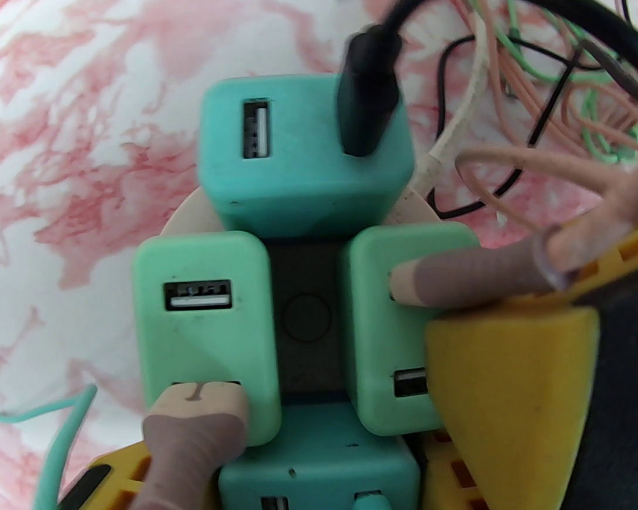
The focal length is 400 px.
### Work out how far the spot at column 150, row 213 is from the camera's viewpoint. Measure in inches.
Around 5.6 in

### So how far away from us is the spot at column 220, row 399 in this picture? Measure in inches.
Around 2.4 in

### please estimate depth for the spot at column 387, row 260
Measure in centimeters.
Around 7.0 cm

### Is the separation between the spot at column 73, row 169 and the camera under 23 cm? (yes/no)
Yes

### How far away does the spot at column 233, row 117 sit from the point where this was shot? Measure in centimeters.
Around 6.9 cm

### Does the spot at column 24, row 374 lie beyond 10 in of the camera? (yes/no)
No

